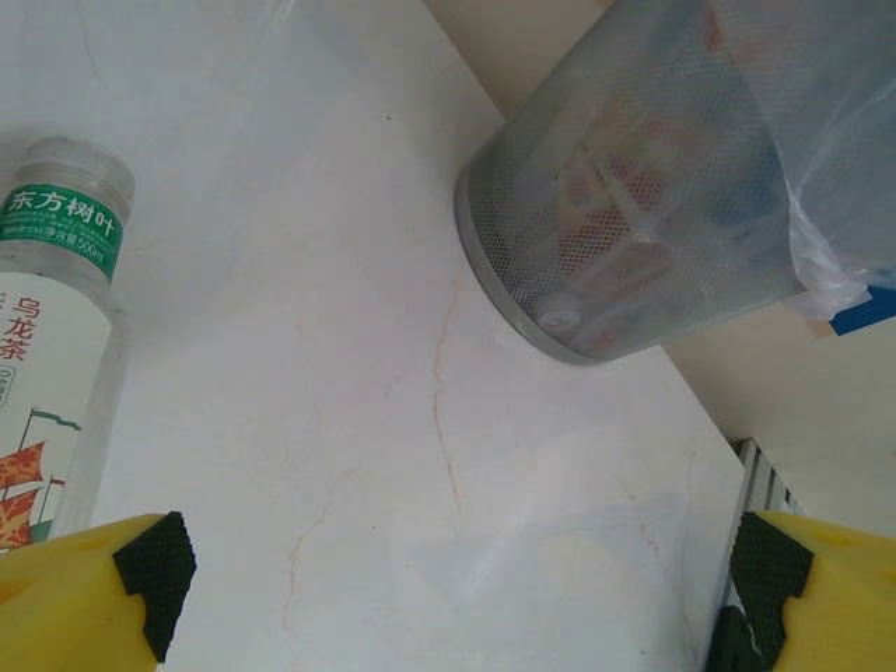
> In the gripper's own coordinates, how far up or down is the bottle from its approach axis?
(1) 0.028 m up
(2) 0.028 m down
(1) 0.028 m up
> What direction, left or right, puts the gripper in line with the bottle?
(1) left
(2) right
(1) left
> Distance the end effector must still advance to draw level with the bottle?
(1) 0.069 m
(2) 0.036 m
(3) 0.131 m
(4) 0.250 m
(3) 0.131 m
